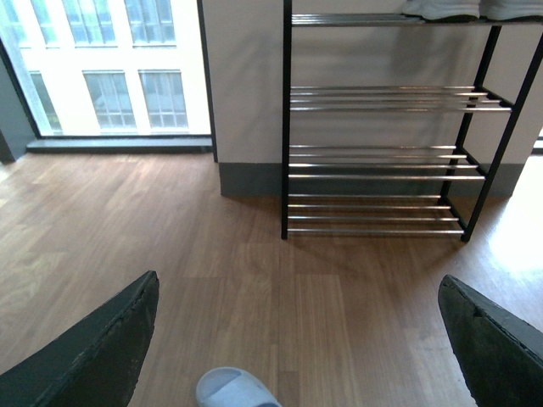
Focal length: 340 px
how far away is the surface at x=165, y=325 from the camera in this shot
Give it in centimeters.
Approximately 71.1 cm.
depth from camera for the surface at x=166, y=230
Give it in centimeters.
Approximately 100.1 cm.
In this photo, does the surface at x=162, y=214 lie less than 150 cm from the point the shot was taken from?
Yes.
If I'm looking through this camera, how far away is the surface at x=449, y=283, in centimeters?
The camera is 9.5 cm from the surface at x=449, y=283.
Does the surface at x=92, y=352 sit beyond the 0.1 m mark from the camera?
No.
